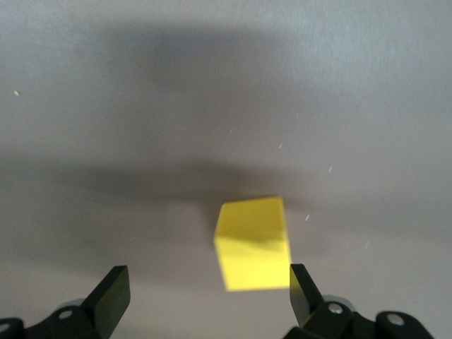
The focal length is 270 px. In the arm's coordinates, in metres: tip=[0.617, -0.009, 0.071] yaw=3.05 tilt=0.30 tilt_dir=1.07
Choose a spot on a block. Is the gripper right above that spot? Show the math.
Block: at (251, 241)
Spot straight below the gripper: (218, 232)
Error right in the image ~ 0.024 m
Error up in the image ~ -0.002 m
Image right, in the arm's axes = (cos(yaw), sin(yaw)) = (cos(3.05), sin(3.05)) = (-0.996, 0.091)
Image up, in the arm's axes = (-sin(yaw), cos(yaw)) = (-0.091, -0.996)
Move = error right * image right + error up * image up = 0.024 * (-0.996, 0.091) + (-0.002) * (-0.091, -0.996) = (-0.024, 0.004) m
Target = tip + move = (0.617, -0.009) + (-0.024, 0.004) = (0.593, -0.005) m
Length of the move = sqrt((-0.024)**2 + 0.004**2) = 0.024 m
Lined up (within 0.02 m)? 0.024 >= 0.02, so no
